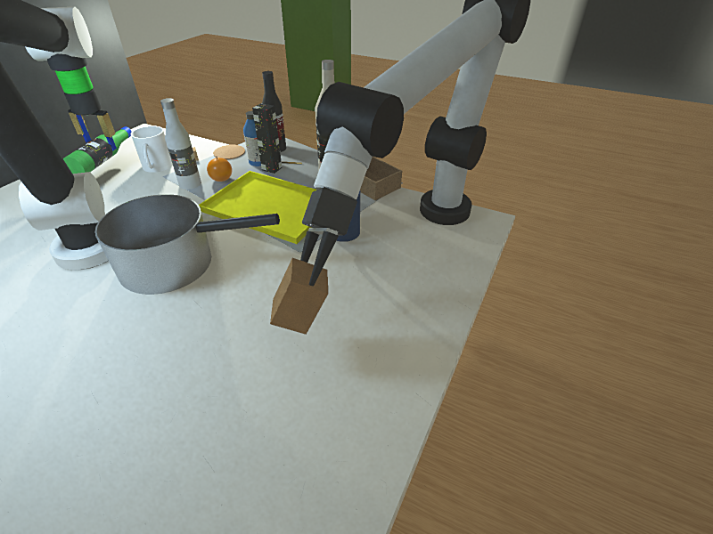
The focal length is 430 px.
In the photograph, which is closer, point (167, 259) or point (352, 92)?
point (352, 92)

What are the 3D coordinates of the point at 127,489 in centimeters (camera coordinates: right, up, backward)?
(-30.9, -30.1, -58.3)

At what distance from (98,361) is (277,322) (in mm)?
337

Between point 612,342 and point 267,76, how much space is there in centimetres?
180.4

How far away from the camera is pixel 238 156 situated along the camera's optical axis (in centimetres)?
133.0

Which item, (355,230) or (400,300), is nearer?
(400,300)

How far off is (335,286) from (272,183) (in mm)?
456

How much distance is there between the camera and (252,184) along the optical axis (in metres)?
1.199

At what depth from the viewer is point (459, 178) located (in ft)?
3.293

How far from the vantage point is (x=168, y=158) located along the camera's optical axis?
1270mm

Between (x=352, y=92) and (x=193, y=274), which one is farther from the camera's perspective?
(x=193, y=274)

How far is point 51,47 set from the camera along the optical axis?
0.927 meters

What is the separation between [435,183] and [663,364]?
1517mm

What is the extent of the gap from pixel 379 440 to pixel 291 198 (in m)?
0.702

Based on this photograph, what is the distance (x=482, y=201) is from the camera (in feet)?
9.334

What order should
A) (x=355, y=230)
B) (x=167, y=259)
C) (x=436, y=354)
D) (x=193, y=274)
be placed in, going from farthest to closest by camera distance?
(x=355, y=230)
(x=193, y=274)
(x=167, y=259)
(x=436, y=354)

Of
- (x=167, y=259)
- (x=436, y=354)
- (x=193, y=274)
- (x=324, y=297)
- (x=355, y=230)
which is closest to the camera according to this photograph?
(x=324, y=297)

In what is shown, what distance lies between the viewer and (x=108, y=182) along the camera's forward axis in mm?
1213

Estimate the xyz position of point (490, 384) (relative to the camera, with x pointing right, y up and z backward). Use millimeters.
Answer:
(550, -484, -1770)

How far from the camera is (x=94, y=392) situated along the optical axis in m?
0.699

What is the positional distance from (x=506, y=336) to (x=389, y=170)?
1.136 m

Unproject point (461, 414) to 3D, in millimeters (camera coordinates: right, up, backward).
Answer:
(404, -570, -1669)

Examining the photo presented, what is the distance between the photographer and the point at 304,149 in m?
1.373
